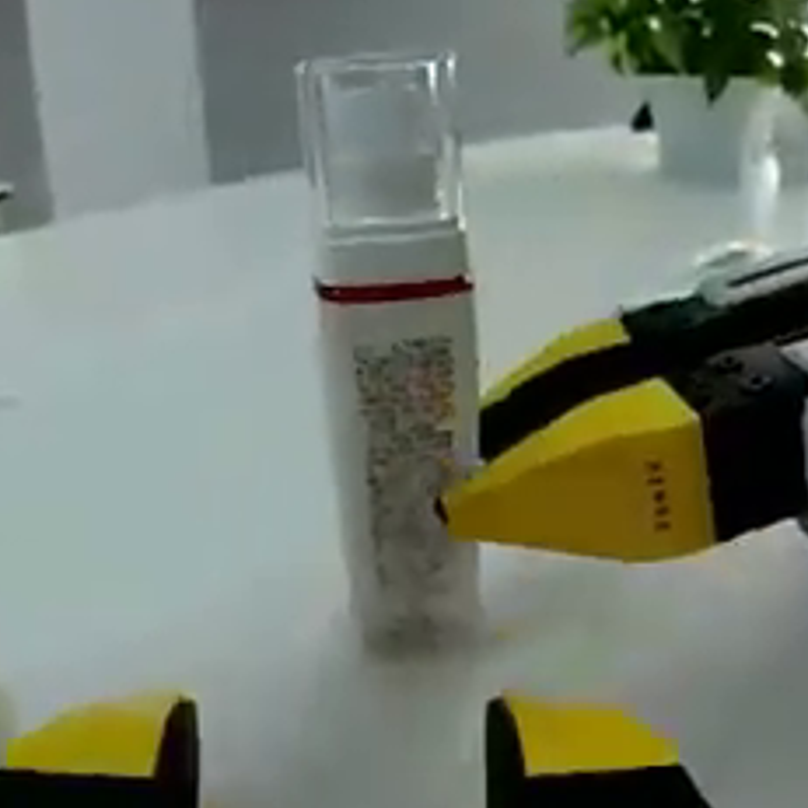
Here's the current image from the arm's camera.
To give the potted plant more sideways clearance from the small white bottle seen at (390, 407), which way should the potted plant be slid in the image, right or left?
right
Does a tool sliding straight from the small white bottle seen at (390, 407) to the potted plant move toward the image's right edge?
yes
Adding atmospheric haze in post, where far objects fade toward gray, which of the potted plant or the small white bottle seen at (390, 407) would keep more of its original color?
the small white bottle
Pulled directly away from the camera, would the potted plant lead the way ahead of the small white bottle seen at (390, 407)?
yes
